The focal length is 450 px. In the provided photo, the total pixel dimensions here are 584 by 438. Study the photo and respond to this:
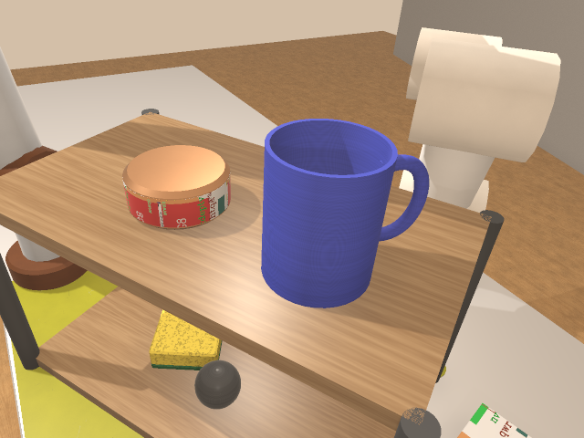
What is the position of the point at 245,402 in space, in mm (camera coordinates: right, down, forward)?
(-48, 189, 462)

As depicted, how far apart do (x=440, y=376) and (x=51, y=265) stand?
0.501 m

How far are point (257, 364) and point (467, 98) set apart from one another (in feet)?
1.136

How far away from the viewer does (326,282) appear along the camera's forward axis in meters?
0.278

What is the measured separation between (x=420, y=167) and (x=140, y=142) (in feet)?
0.993

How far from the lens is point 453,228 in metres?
0.373

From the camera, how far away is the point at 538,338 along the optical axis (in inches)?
22.85

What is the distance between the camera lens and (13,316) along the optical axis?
17.58 inches

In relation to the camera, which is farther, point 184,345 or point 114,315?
point 114,315

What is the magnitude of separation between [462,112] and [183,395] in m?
0.387

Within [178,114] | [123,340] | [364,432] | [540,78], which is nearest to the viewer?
[540,78]

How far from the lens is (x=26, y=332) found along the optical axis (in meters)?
0.467

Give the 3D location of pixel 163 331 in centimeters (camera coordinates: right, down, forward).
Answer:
(-14.2, 12.5, 49.6)

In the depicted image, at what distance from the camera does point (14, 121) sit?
0.482 meters

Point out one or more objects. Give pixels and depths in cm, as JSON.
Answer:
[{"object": "ball", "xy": [217, 384], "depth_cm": 43.0}, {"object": "can", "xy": [177, 186], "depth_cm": 33.5}, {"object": "mug", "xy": [329, 210], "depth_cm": 24.7}]

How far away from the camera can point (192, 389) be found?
1.545ft

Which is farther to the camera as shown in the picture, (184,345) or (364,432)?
(184,345)

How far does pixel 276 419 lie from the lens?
1.475 ft
